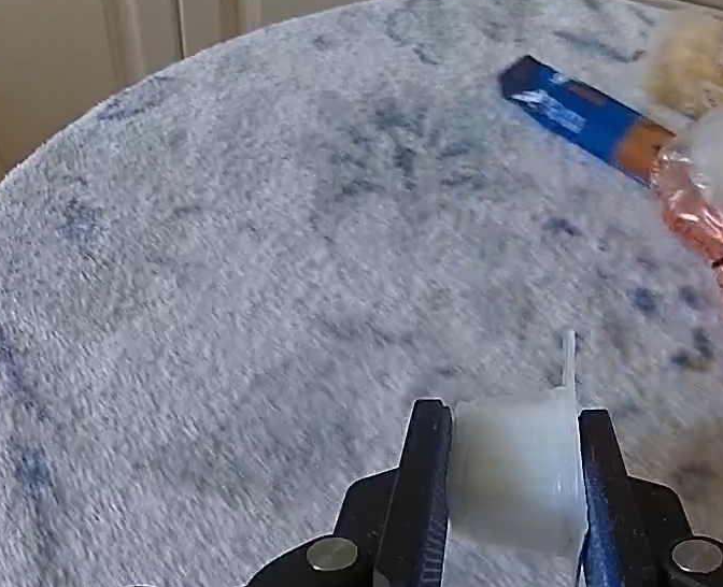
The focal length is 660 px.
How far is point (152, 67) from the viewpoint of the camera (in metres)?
0.702

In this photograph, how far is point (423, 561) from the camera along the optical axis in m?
0.077

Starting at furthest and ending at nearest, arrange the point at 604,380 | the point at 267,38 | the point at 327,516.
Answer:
the point at 267,38
the point at 604,380
the point at 327,516

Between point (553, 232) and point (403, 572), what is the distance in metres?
0.130

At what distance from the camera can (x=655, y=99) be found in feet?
0.738

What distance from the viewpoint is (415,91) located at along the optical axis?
0.215 m

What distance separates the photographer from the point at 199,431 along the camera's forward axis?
14.4 centimetres

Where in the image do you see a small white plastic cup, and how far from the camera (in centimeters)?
(514,472), 11.0 centimeters

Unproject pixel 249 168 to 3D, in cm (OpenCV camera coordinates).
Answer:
(-3.3, -3.5, 19.1)

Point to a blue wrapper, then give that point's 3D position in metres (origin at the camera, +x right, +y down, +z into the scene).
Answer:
(592, 130), at (0.072, -0.052, 0.201)

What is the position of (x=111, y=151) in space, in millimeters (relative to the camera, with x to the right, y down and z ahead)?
(-76, -41, 191)

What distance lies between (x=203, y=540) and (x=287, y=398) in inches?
1.47

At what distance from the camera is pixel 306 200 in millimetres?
184

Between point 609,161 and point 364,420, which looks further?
point 609,161

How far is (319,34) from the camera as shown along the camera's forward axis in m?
0.230

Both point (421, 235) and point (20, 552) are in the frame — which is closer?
point (20, 552)

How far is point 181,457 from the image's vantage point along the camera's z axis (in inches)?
5.51

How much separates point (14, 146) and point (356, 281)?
79.6 cm

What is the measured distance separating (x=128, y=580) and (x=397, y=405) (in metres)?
0.071

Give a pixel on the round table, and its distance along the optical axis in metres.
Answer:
(182, 323), 0.160 metres
